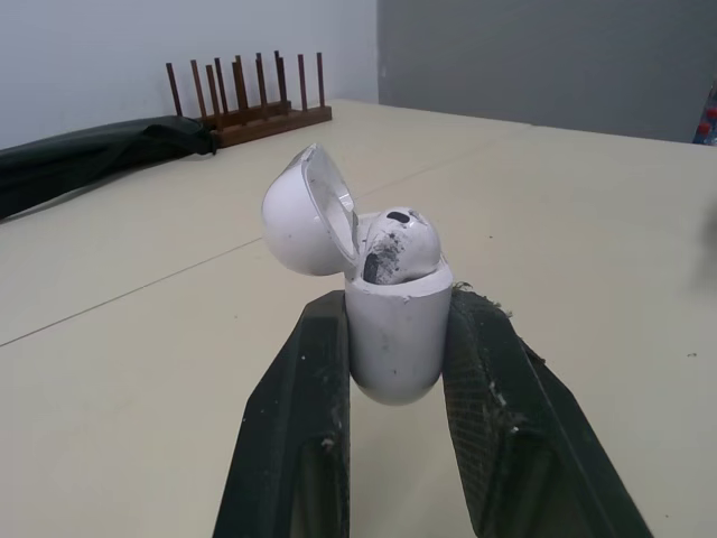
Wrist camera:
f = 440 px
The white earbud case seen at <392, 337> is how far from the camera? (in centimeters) approximately 7.9 centimeters
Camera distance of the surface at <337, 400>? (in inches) approximately 2.5 inches
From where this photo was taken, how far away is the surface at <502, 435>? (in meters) approximately 0.060 meters
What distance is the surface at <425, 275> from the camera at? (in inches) approximately 3.1 inches
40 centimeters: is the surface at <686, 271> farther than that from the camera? no
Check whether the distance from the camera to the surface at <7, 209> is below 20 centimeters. no
